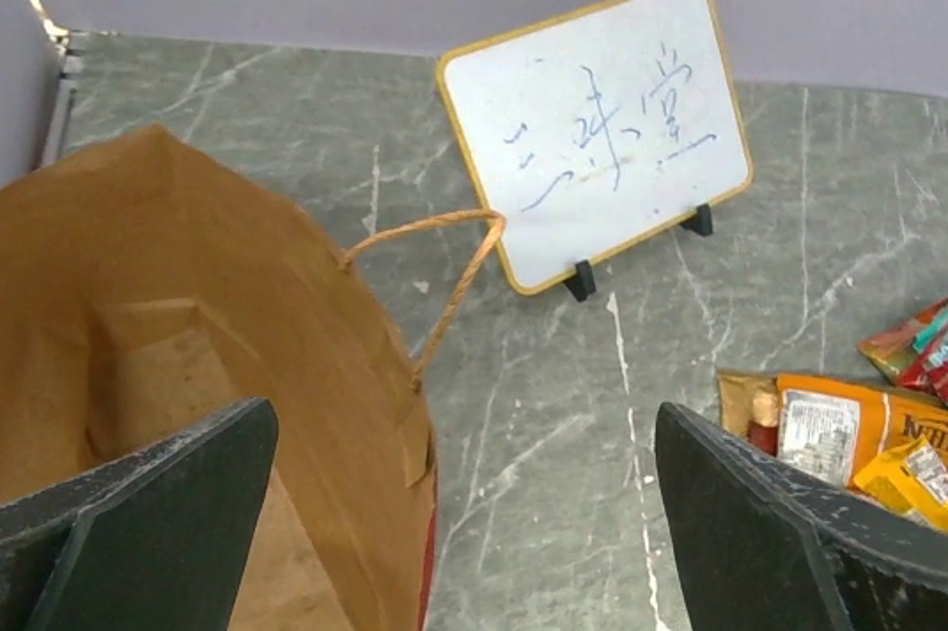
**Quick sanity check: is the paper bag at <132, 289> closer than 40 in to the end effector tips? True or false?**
true

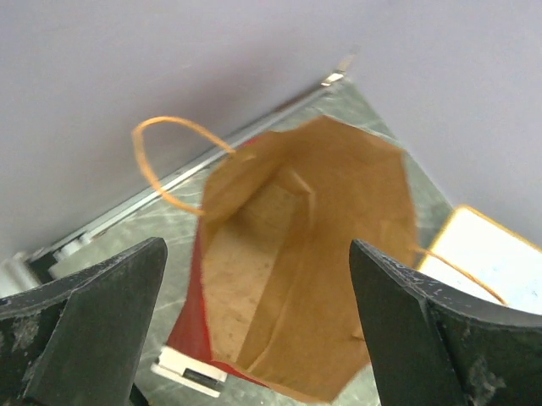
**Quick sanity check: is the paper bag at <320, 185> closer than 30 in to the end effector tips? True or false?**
true

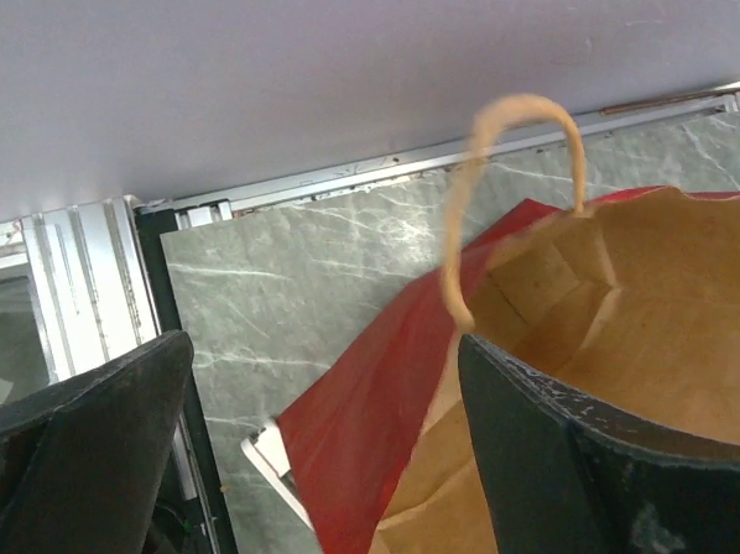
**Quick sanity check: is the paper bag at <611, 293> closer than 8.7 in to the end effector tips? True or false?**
false

